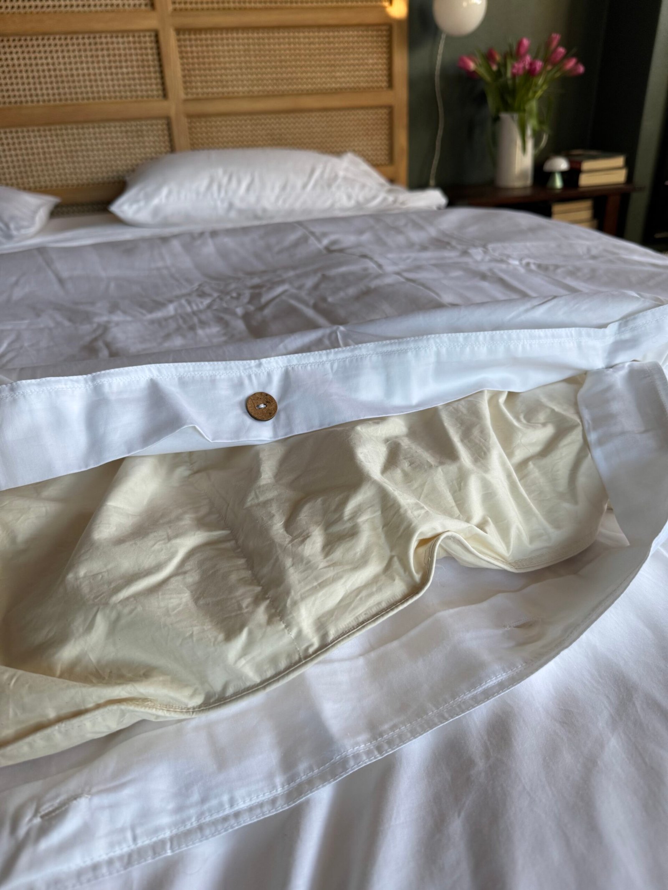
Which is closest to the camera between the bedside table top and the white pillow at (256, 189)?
the white pillow
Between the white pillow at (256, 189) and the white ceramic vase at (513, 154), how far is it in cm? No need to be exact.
76 centimetres
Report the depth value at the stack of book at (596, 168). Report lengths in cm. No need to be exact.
263 centimetres
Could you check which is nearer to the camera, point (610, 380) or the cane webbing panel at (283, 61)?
point (610, 380)
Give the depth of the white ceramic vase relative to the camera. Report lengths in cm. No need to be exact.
261 centimetres
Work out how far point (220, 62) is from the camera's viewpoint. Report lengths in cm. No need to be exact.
241 centimetres
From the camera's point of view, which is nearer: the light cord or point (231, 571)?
point (231, 571)
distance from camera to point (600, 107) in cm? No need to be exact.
283 centimetres
